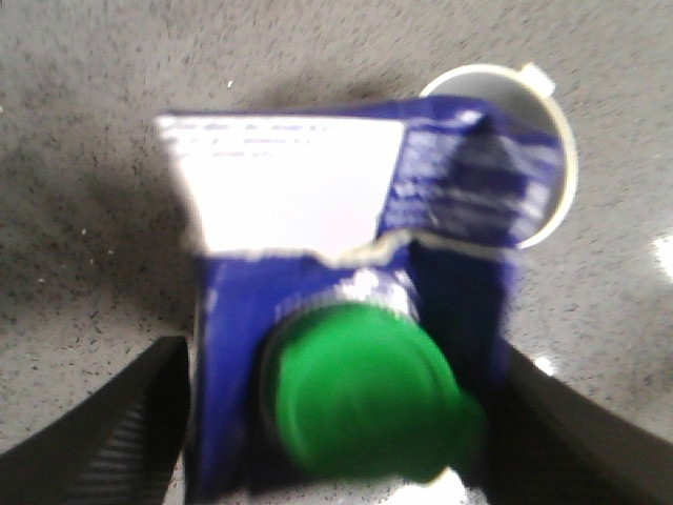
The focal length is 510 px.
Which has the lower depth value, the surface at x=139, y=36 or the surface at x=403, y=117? The surface at x=403, y=117 is closer to the camera.
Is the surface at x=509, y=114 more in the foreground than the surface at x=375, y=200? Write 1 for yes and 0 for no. 0
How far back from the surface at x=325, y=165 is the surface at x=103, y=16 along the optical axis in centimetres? Estimated 19.6 centimeters.
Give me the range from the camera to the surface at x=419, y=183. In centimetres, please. 9.6 centimeters, roughly.
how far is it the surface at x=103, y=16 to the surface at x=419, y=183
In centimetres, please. Approximately 26.4 centimeters.
